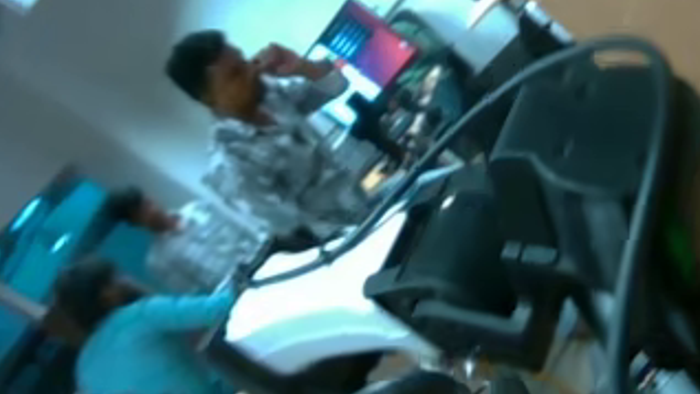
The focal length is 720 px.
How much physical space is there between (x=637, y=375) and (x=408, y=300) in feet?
0.312

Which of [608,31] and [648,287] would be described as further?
[608,31]

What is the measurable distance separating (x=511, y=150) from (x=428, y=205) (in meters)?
0.091

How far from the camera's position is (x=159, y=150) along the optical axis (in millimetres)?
5347

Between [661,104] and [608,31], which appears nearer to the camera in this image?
[661,104]

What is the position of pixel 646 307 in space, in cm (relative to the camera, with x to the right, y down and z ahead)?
(9.9, 3.7, 22.9)

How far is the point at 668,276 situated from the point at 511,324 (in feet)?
0.209

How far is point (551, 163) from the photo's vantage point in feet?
0.720

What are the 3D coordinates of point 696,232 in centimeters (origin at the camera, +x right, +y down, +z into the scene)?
(11.8, 1.3, 22.9)

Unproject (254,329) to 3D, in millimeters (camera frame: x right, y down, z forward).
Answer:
(-53, 76, 441)

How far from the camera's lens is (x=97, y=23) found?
4.935 m

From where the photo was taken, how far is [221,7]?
459.4 centimetres

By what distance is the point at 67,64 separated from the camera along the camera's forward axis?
518.3cm

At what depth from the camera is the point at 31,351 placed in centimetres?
516.4

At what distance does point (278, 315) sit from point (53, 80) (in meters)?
5.325

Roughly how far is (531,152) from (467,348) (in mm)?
92

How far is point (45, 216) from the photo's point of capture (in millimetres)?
5266

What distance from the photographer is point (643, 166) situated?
20.6 cm

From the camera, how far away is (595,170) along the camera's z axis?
0.212 metres

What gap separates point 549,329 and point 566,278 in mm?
35
